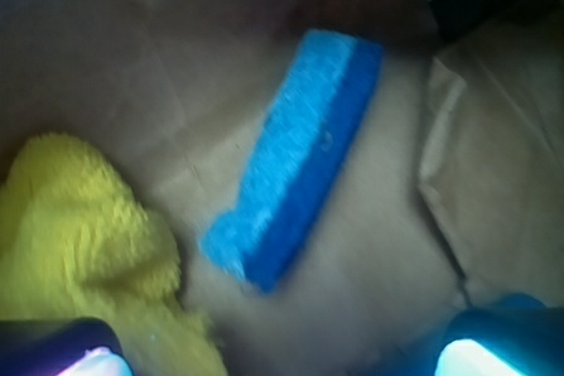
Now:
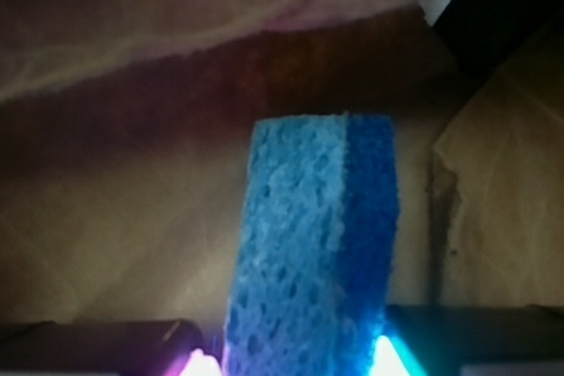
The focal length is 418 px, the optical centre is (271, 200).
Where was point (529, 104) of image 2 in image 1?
[475, 63]
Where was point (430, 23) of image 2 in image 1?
out of view
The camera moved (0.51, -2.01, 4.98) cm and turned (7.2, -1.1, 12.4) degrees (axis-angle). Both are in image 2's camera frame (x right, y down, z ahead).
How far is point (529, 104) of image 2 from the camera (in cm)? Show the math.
Match in image 1: (475, 63)
Lens distortion: too large to triangulate
Depth ~ 8.2 cm
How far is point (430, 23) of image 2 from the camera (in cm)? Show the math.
Match in image 1: out of view, so can't triangulate
Depth ~ 8.2 cm
